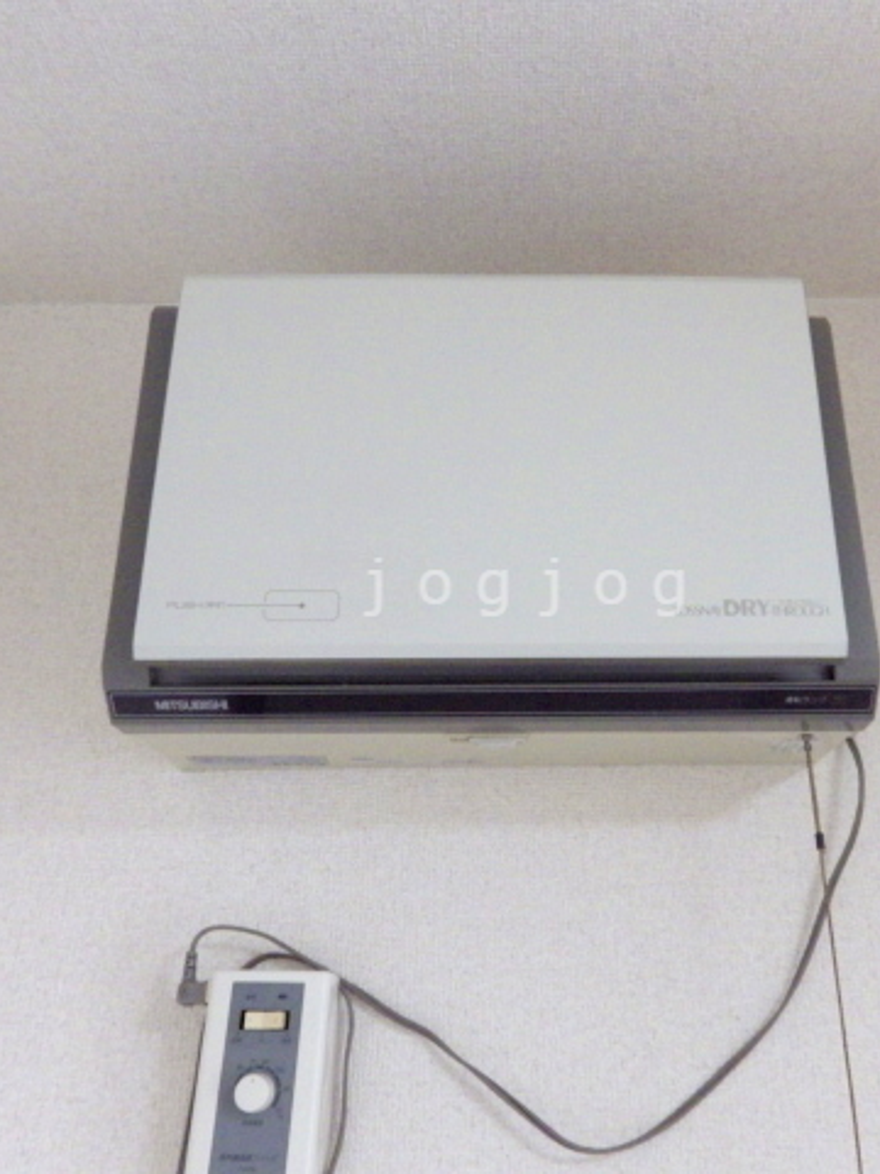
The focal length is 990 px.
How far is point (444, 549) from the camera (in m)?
0.472
